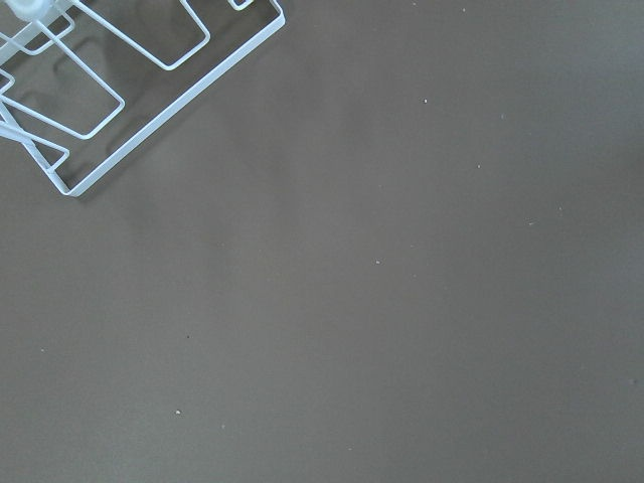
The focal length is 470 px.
(1) What depth would a depth sensor at the camera report for the point at (574, 33) in centimeters?
Solution: 37.2
(2) is the point at (301, 48) closer than 19 centimetres to the camera
Reply YES or NO.
Solution: NO
(3) From this vantage point, how far off is the point at (239, 139) in centimeters?
Solution: 37.4
(4) Compute the depth of the point at (38, 230) in camera coordinates. (Unit: centimeters)
Solution: 37.8
